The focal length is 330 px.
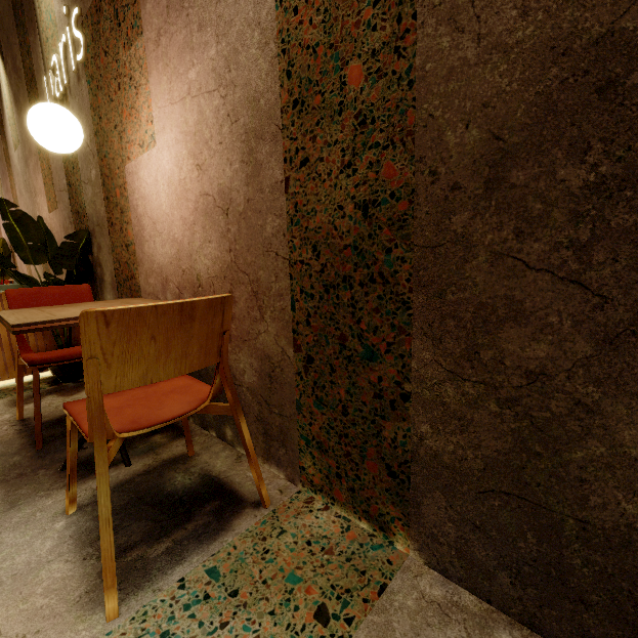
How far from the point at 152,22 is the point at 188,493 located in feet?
7.32

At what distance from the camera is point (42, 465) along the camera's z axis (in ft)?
5.34

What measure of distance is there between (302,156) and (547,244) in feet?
2.56

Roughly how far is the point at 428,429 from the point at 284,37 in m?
1.32

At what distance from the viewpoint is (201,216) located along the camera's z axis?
1589 millimetres

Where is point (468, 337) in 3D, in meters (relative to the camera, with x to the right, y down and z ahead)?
(0.38, 0.05, 0.83)

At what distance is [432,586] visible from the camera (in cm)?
96

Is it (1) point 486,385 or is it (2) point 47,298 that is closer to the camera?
(1) point 486,385

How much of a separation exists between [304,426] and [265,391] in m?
0.25

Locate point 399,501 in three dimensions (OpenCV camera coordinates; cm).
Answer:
(26, 59, 106)

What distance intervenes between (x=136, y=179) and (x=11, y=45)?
11.9 ft

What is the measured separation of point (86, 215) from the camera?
282 centimetres

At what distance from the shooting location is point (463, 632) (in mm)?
841

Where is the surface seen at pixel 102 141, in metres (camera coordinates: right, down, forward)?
(-1.52, -1.24, 2.30)

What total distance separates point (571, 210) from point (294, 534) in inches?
49.4

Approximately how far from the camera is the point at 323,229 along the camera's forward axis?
1.10 metres

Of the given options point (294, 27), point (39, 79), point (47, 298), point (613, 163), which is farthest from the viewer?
point (39, 79)

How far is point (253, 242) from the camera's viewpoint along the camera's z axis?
1352 millimetres

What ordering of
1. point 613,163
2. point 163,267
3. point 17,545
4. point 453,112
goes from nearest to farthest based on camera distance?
1. point 613,163
2. point 453,112
3. point 17,545
4. point 163,267

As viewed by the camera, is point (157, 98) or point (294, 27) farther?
point (157, 98)

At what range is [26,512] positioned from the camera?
51.7 inches

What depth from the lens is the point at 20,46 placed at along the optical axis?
135 inches

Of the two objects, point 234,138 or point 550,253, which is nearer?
point 550,253
